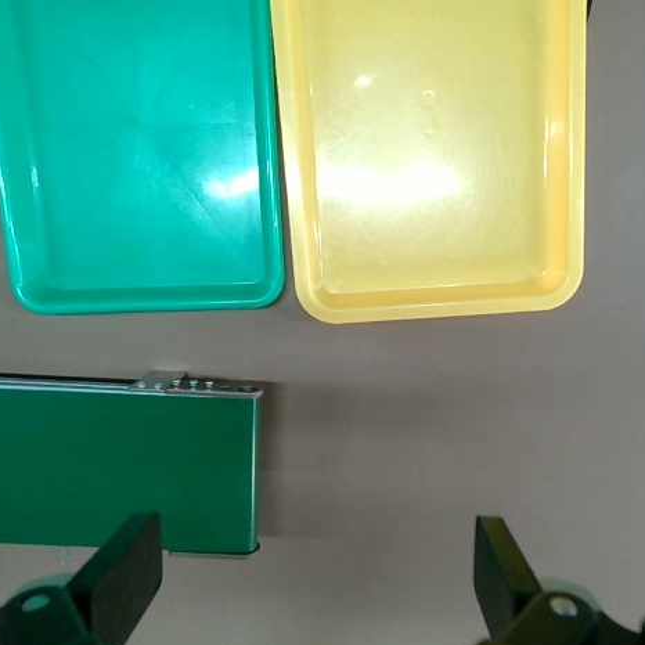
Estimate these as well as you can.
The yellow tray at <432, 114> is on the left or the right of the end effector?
Right

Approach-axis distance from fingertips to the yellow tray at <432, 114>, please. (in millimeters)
353 millimeters

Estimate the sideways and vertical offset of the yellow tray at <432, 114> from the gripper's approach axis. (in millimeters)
83 millimeters to the right, 223 millimeters up

